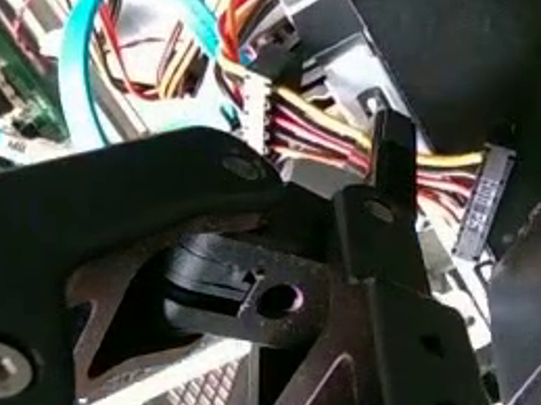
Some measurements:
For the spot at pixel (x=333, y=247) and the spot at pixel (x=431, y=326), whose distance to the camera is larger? the spot at pixel (x=333, y=247)
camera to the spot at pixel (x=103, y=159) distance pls 101 millimetres
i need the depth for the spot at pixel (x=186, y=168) 106 millimetres
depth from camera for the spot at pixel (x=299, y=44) 167 millimetres
